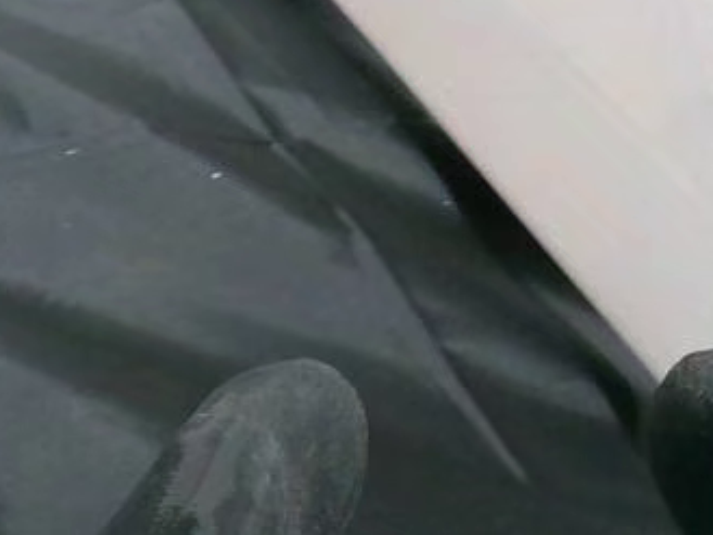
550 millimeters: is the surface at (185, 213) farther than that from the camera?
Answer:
No.
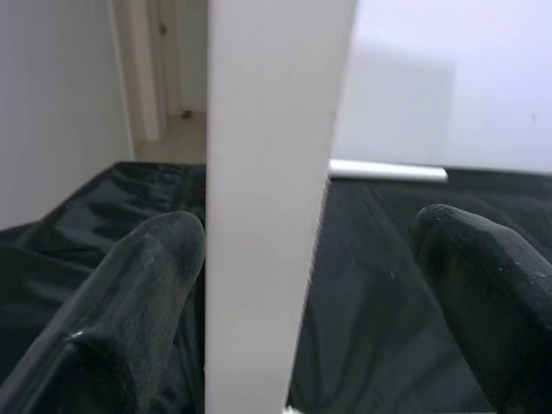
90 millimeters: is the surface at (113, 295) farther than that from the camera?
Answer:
No.
